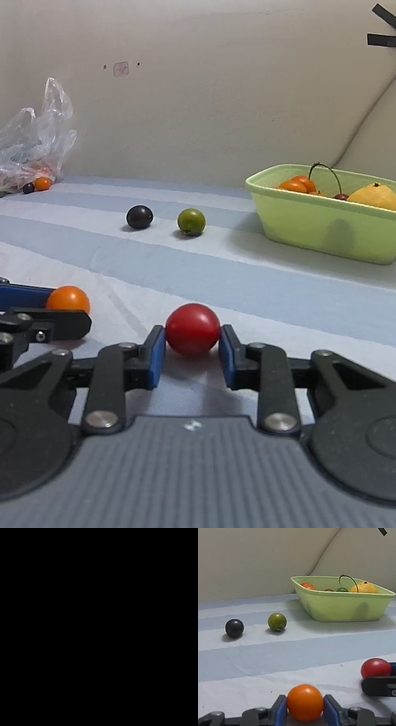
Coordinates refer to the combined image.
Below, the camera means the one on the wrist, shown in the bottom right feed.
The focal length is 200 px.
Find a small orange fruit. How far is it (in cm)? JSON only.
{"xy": [304, 708], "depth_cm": 13.7}
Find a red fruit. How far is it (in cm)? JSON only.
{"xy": [375, 667], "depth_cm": 18.2}
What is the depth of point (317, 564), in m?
0.467
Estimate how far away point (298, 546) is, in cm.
42.5
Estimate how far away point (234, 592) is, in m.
0.429
